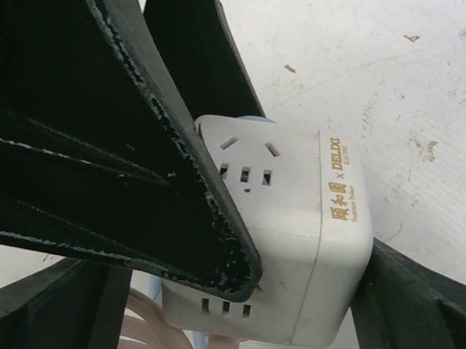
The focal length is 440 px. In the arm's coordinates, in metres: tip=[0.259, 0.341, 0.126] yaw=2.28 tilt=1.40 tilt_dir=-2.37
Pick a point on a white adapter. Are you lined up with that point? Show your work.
White adapter: pixel (290, 170)
Spot straight below the gripper: (236, 241)
Offset right in the picture ≈ 0.025 m
Offset up in the picture ≈ 0.009 m
Picture right, in the arm's axes = (cos(yaw), sin(yaw)) = (cos(2.28), sin(2.28)) = (-0.651, 0.759)
Picture up, in the arm's axes = (-sin(yaw), cos(yaw)) = (-0.759, -0.651)
Move = offset right * picture right + offset up * picture up = 0.025 * (-0.651, 0.759) + 0.009 * (-0.759, -0.651) = (-0.023, 0.013) m
New position = tip + move = (0.259, 0.341) + (-0.023, 0.013) = (0.236, 0.354) m
Length of the move = sqrt((-0.023)^2 + 0.013^2) = 0.026 m
Lined up (within 0.02 m)? 0.026 >= 0.02, so no
